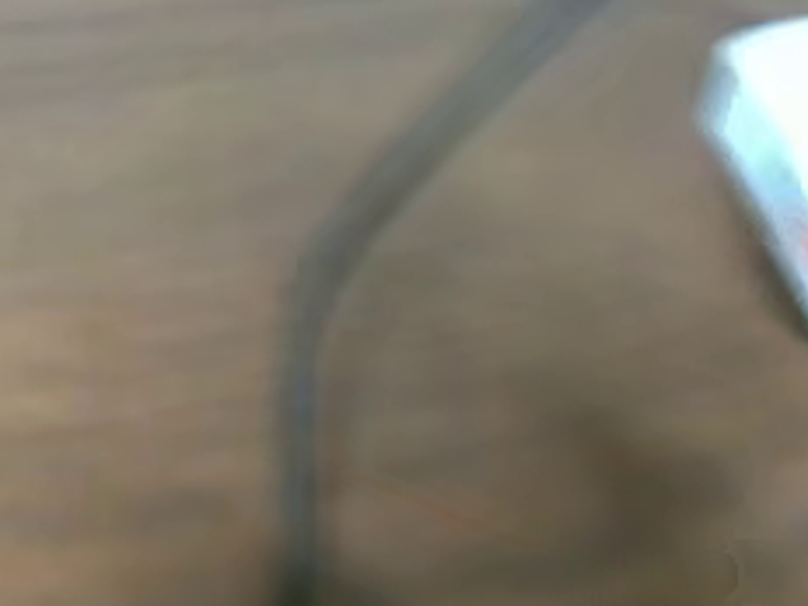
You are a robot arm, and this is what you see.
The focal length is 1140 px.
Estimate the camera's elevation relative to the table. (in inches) The lens's height over the table is 9.0 inches.
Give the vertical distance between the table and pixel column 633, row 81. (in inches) Relative to the table, the height of pixel column 633, row 81 is 0.0 inches.
